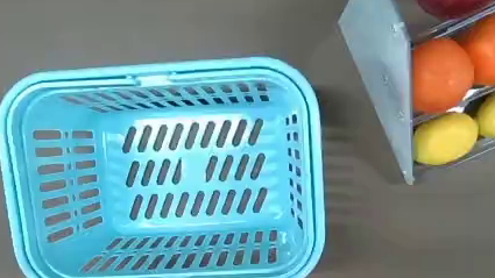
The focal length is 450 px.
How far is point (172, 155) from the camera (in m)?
0.624
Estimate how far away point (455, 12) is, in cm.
36.9
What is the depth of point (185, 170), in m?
0.627
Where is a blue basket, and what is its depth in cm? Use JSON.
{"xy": [158, 180], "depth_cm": 63.1}
